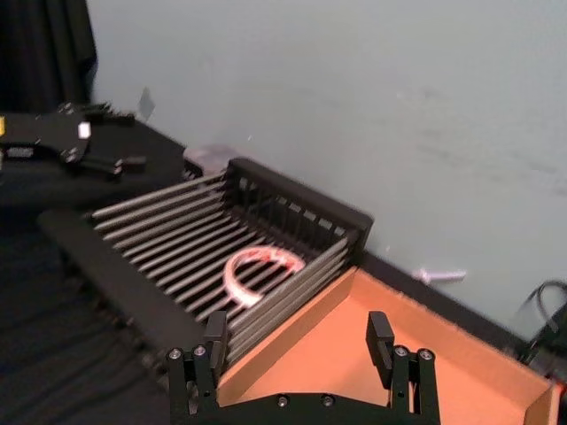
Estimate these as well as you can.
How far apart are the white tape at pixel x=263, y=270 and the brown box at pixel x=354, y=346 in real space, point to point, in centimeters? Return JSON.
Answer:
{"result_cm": 13.4}
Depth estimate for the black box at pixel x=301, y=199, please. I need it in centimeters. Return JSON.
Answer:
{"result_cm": 42.3}
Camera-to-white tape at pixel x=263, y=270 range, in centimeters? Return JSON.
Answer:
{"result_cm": 41.4}
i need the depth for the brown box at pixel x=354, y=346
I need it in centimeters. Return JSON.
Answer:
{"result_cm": 34.4}
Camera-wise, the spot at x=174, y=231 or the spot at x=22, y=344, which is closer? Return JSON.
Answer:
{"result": "spot at x=22, y=344"}
